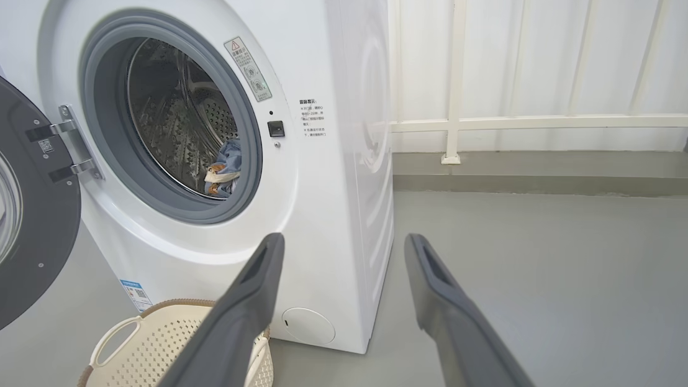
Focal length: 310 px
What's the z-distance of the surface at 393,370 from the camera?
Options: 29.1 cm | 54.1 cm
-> 54.1 cm
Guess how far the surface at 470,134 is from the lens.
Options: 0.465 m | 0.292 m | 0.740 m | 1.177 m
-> 1.177 m
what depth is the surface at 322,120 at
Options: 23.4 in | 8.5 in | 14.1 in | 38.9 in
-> 14.1 in
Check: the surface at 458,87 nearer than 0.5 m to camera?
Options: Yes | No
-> No
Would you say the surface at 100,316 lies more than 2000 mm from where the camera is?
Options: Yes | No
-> No
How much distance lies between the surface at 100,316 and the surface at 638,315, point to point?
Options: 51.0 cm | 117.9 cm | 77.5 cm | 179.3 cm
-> 117.9 cm
